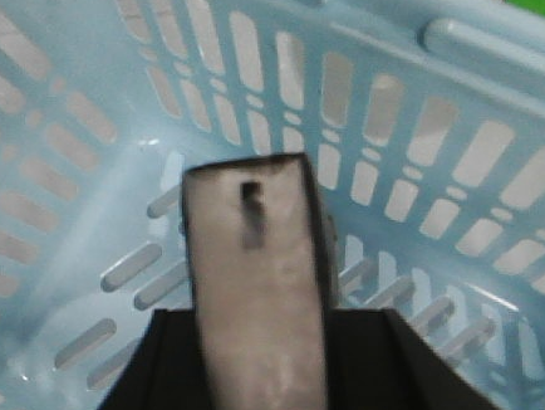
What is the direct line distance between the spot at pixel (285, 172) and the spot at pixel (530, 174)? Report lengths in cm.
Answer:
approx. 15.5 cm
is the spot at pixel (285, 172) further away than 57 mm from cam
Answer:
yes
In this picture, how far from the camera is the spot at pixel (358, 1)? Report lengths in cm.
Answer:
approx. 18.8 cm
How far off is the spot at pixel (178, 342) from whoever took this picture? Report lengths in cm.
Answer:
approx. 10.1 cm
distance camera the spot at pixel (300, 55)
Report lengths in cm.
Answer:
approx. 22.1 cm
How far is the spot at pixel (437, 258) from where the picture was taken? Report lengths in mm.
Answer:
approx. 327 mm
